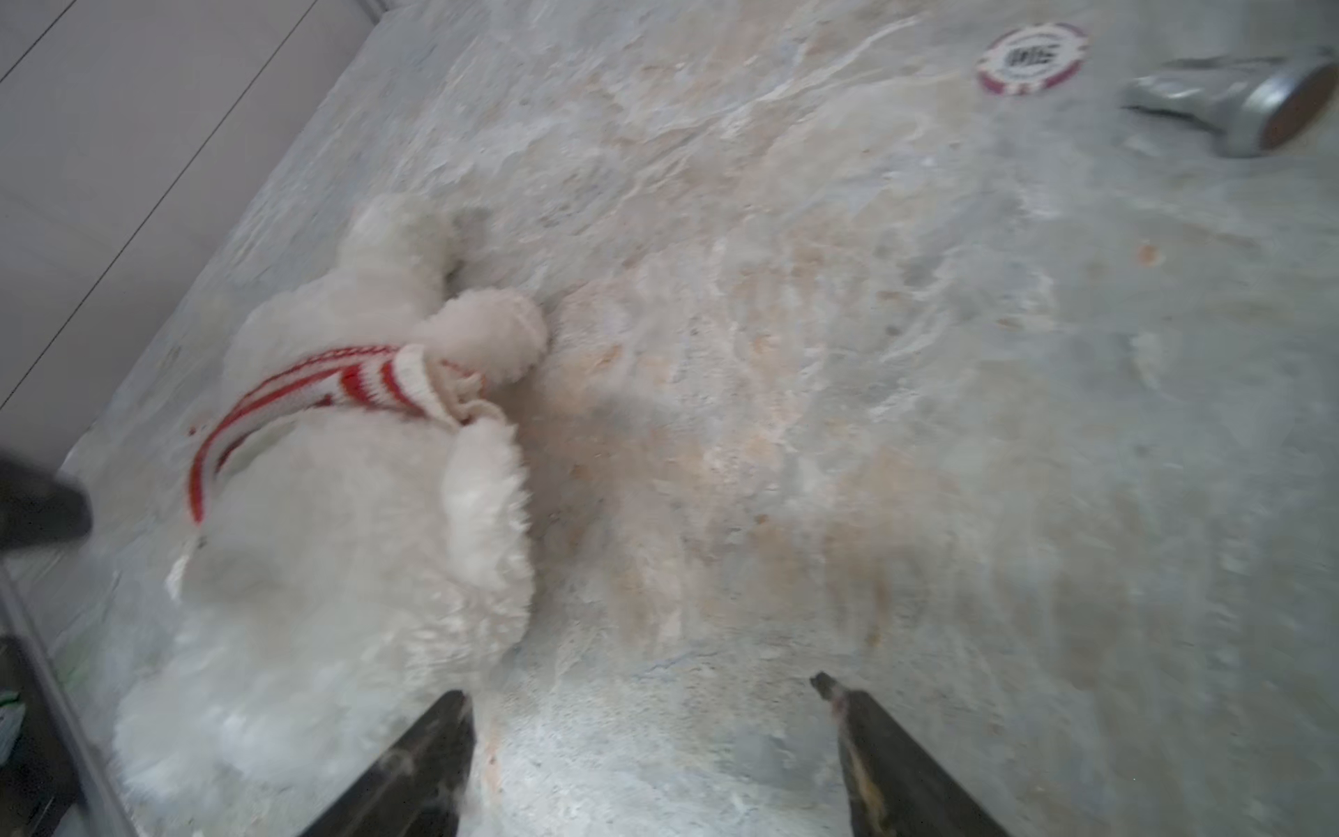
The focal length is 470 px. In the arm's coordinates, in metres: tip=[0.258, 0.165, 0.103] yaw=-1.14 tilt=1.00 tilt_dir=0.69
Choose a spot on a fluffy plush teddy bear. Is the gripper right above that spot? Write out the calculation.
Fluffy plush teddy bear: at (347, 579)
Going straight down, the gripper lands at: (735, 716)
Offset right in the picture ≈ -0.092 m
Offset up in the picture ≈ 0.035 m
Picture right, in the arm's axes = (cos(yaw), sin(yaw)) = (cos(-1.14), sin(-1.14)) = (0.418, -0.909)
Picture up, in the arm's axes = (-sin(yaw), cos(yaw)) = (0.909, 0.418)
Move = offset right * picture right + offset up * picture up = -0.092 * (0.418, -0.909) + 0.035 * (0.909, 0.418) = (-0.007, 0.098) m
New position = tip + move = (0.258, 0.165) + (-0.007, 0.098) = (0.251, 0.263) m
Distance to move = sqrt((-0.007)^2 + 0.098^2) = 0.098 m
Lined up (within 0.02 m)? 0.098 >= 0.02, so no
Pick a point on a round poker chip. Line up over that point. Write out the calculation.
Round poker chip: at (1033, 58)
Going straight down, the gripper lands at: (735, 716)
Offset right in the picture ≈ 0.166 m
Offset up in the picture ≈ 0.252 m
Picture right, in the arm's axes = (cos(yaw), sin(yaw)) = (cos(-1.14), sin(-1.14)) = (0.418, -0.909)
Picture up, in the arm's axes = (-sin(yaw), cos(yaw)) = (0.909, 0.418)
Move = offset right * picture right + offset up * picture up = 0.166 * (0.418, -0.909) + 0.252 * (0.909, 0.418) = (0.298, -0.046) m
New position = tip + move = (0.258, 0.165) + (0.298, -0.046) = (0.556, 0.119) m
Distance to move = sqrt(0.298^2 + (-0.046)^2) = 0.302 m
Already lined up (within 0.02 m)? 0.302 >= 0.02, so no
